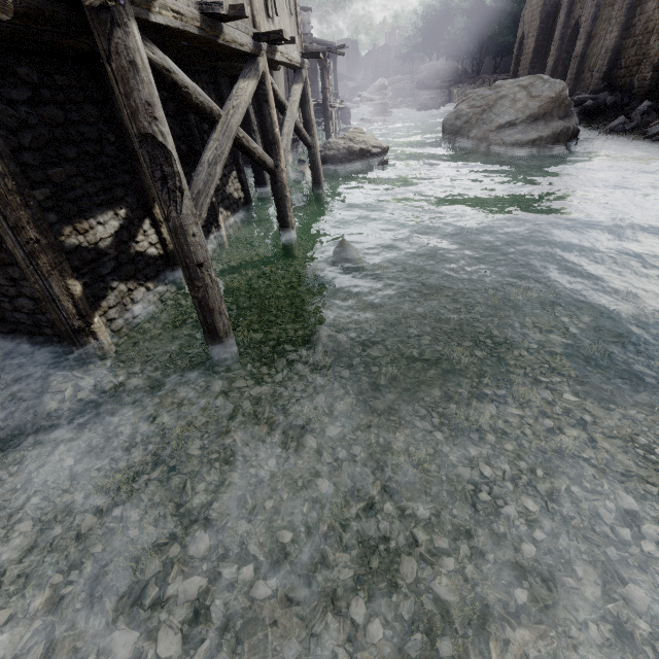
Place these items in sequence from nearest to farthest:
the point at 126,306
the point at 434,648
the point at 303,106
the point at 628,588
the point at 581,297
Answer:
1. the point at 434,648
2. the point at 628,588
3. the point at 126,306
4. the point at 581,297
5. the point at 303,106

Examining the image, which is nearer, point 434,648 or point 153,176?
point 434,648

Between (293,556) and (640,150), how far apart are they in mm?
20531

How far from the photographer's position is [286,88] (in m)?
18.5

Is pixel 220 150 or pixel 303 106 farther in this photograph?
pixel 303 106

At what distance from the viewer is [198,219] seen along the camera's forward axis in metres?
4.52

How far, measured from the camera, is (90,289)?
5.45 meters

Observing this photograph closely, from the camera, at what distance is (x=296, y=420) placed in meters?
4.52

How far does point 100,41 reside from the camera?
3.35 metres

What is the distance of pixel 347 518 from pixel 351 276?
225 inches

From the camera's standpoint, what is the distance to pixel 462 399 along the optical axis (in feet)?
15.8

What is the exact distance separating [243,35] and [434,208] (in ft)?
26.9

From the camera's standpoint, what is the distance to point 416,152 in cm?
2088

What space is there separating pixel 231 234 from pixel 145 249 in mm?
3924

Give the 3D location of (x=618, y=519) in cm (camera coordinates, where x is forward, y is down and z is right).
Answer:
(340, 196, 298)

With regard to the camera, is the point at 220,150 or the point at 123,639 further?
the point at 220,150

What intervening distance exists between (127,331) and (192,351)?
4.86ft

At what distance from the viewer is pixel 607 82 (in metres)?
20.8

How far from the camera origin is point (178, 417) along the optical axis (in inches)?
185

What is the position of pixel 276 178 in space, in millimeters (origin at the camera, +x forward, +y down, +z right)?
(8281, -3791, -1333)

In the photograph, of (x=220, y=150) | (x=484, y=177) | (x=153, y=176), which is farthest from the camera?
(x=484, y=177)

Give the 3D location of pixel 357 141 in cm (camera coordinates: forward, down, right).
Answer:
(1596, -910, 137)

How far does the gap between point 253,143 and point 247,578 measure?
7.32 m
